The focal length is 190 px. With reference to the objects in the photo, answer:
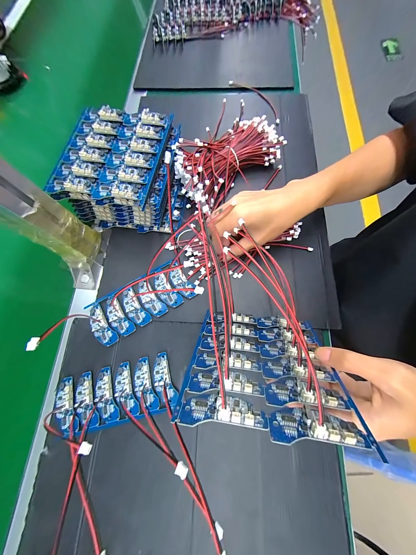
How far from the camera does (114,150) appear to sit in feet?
0.886

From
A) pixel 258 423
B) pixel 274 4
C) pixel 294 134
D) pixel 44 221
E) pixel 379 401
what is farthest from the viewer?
pixel 274 4

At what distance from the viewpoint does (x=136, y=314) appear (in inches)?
11.06

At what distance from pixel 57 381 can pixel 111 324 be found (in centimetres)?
10.5

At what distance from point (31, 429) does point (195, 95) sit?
159.5cm

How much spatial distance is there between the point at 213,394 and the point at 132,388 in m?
0.151

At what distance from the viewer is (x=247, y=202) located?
24.6 centimetres

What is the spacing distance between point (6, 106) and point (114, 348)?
711mm

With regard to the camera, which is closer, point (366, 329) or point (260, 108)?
point (366, 329)

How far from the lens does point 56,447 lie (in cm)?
24.2

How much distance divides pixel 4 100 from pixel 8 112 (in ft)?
0.082

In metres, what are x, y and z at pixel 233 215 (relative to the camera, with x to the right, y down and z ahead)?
(0.032, -0.077, 0.241)

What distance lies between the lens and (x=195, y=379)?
173 mm

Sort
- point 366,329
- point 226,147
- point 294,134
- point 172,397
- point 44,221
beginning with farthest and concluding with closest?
point 294,134
point 226,147
point 366,329
point 172,397
point 44,221

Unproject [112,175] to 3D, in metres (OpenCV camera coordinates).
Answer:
(-0.126, -0.135, 0.255)

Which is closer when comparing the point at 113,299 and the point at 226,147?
the point at 113,299

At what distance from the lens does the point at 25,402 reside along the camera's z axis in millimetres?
1053

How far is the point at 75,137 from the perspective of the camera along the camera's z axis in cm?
27.9

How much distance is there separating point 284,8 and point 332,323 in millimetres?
798

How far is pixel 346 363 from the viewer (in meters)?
0.175

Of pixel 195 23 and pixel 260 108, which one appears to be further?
pixel 195 23

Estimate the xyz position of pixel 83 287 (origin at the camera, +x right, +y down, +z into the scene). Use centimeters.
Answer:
(-19.8, 1.5, 30.7)

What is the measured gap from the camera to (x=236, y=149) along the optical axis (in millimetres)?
334
